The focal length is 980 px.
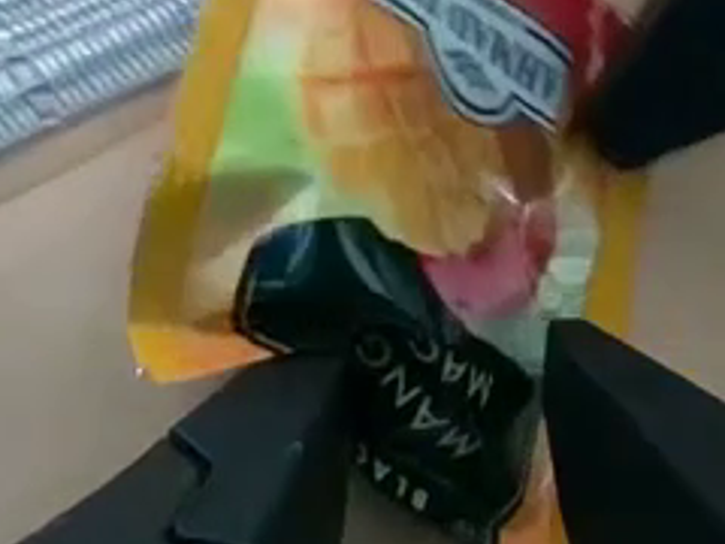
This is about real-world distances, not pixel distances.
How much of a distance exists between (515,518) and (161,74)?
62 mm

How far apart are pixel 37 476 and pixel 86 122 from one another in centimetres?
3.6

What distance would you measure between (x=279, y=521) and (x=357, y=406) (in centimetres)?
3.8

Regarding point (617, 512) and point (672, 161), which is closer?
point (617, 512)

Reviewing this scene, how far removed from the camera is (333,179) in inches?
4.11

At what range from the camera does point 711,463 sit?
0.239 feet

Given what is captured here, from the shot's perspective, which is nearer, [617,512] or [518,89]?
[617,512]

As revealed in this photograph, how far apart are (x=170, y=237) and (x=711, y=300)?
0.222ft

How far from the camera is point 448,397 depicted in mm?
105

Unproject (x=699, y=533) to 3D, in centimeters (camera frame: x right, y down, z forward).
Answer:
(2.4, 1.9, 7.1)

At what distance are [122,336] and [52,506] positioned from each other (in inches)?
0.69

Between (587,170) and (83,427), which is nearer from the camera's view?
(83,427)

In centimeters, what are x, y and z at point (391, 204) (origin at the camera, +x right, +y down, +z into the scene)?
(0.3, -0.8, 10.7)

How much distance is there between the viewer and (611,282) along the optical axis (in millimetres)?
119

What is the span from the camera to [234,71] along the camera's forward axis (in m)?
0.101

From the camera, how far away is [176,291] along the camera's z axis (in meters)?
0.101

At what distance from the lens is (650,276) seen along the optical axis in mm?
121

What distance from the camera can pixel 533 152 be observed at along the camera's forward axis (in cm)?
11.7

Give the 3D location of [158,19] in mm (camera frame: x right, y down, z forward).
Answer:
(-23, -28, 107)

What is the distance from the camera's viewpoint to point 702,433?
0.078 meters

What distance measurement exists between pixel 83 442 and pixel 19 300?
15 mm
